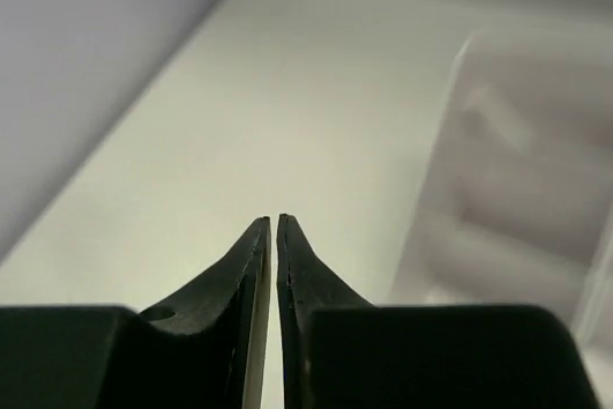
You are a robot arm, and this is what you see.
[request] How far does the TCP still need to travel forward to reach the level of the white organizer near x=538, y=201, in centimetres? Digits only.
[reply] 7.4
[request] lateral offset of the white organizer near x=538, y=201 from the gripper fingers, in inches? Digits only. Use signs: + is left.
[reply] -6.0
